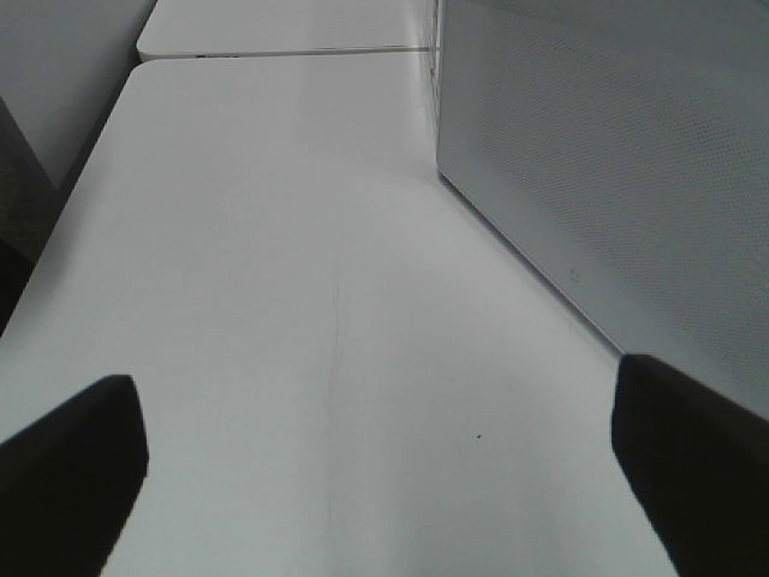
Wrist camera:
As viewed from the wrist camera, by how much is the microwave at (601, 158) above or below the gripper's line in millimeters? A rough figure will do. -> up by 5
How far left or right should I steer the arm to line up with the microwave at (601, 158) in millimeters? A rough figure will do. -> right by 133
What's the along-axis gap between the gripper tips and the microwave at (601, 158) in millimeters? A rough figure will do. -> 248
